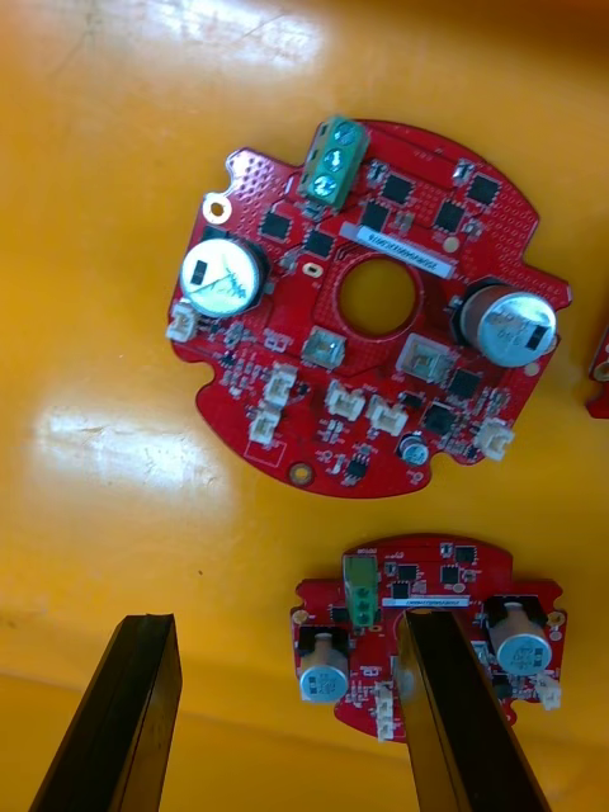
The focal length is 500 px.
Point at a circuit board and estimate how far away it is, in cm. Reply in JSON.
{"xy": [260, 281], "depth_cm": 11.0}
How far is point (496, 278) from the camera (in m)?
0.12
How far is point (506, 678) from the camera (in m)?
0.17
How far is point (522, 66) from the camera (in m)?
0.10
